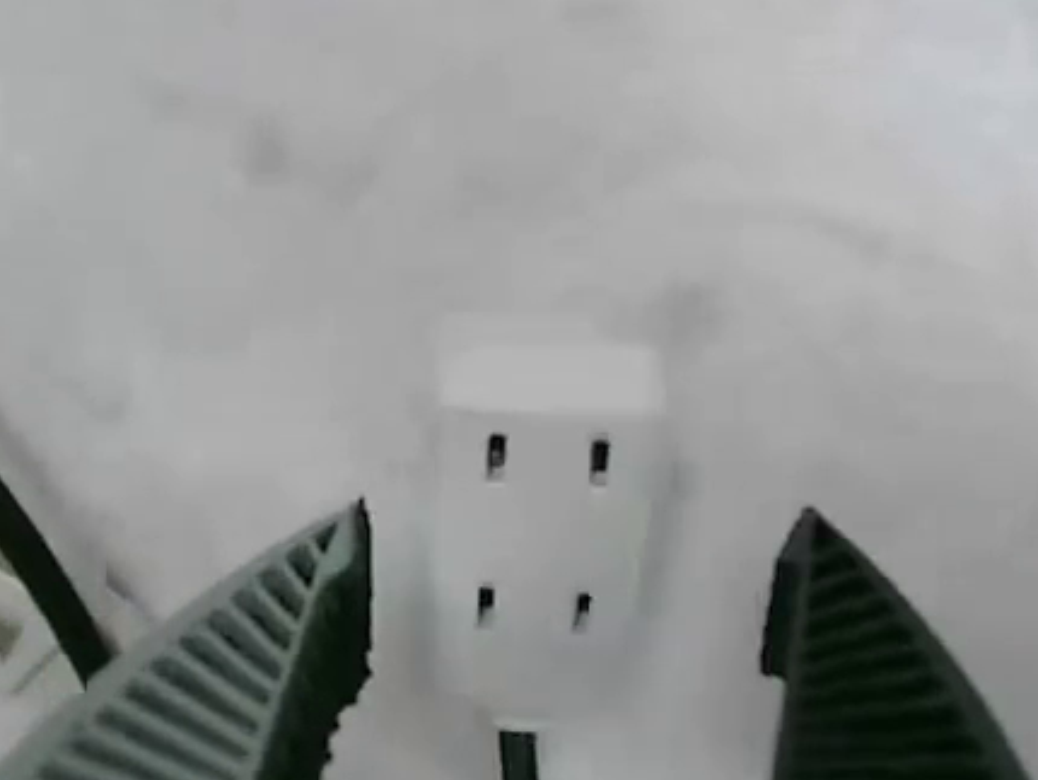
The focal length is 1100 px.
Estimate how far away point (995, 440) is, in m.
0.14
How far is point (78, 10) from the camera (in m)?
0.12
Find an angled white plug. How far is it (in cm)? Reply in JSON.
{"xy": [556, 431], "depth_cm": 14.1}
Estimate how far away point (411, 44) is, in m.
0.12
